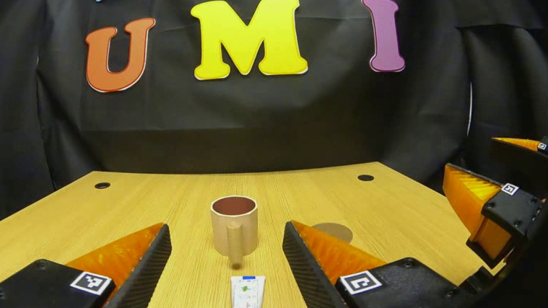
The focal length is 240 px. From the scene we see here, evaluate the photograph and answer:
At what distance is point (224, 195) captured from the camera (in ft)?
1.852

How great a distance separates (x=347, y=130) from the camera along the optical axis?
0.724 m

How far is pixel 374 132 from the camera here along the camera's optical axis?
0.736 meters

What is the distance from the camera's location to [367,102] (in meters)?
0.698

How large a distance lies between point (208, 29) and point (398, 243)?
78.2 centimetres

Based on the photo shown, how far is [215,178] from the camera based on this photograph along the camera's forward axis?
672 millimetres

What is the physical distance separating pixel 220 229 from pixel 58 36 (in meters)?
0.950

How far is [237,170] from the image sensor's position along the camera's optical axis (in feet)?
2.376

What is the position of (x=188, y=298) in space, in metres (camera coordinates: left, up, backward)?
(0.101, -0.226, -0.238)

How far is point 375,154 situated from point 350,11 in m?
0.551

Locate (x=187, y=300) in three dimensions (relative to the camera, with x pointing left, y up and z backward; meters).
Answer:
(0.101, -0.228, -0.234)

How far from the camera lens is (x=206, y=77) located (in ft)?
2.035

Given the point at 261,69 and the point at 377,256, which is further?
the point at 261,69

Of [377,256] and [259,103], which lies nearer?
[377,256]

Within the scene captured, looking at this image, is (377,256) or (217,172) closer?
(377,256)

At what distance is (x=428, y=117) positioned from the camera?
666mm

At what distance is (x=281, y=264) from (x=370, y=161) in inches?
22.92

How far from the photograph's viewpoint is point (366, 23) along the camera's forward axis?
59.8 cm

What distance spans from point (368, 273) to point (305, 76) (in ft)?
2.149

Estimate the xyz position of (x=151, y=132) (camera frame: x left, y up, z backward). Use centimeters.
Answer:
(37.1, 7.1, -63.2)

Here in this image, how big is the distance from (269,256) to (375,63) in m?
0.679
